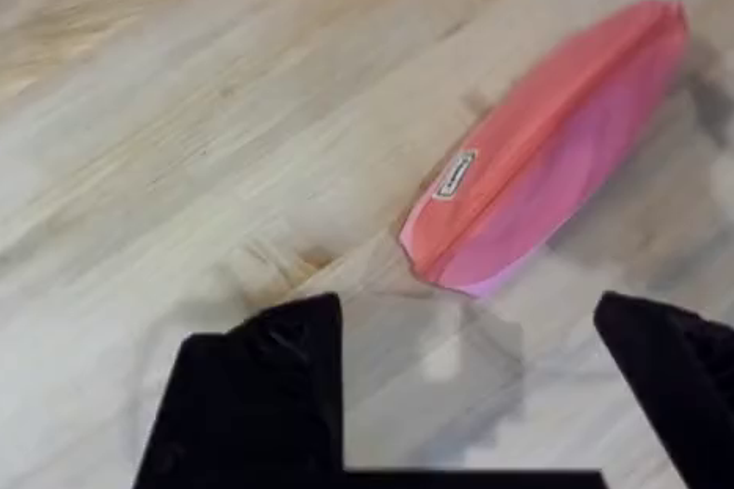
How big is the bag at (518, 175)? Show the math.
True span ≈ 23.2 cm
Endpoints: (421, 277), (681, 8)
Span in the image = √((681 - 421)² + (277 - 8)²) = 374 px
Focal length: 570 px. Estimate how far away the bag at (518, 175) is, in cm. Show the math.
Distance from the camera = focal length × true span / span in the image = 570 × 23.2 / 374 = 35.4 cm
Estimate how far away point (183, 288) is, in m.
0.396
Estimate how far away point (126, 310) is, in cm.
39.1
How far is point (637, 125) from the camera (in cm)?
36.2
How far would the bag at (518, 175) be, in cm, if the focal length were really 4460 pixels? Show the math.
Distance from the camera = focal length × true span / span in the image = 4460 × 23.2 / 374 = 276.7 cm
